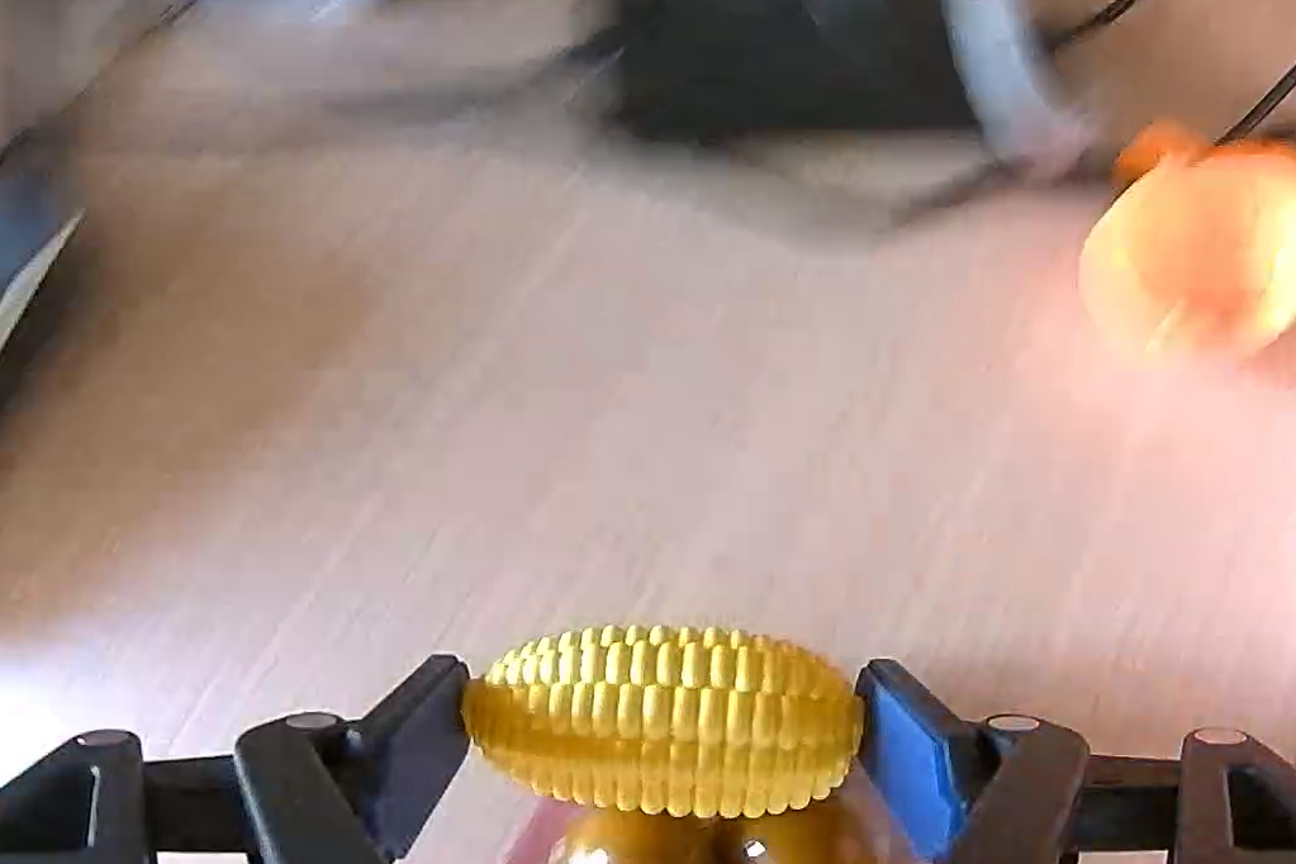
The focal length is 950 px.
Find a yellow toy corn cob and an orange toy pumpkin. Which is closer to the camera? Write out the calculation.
Yellow toy corn cob: pixel (663, 718), depth ≈ 11.5 cm
Orange toy pumpkin: pixel (1218, 247), depth ≈ 17.3 cm
Compare the depths: 11.5 < 17.3
Closer: yellow toy corn cob
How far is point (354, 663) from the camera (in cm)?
19.2
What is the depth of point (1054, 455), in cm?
19.6
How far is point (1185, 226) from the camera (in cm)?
17.6
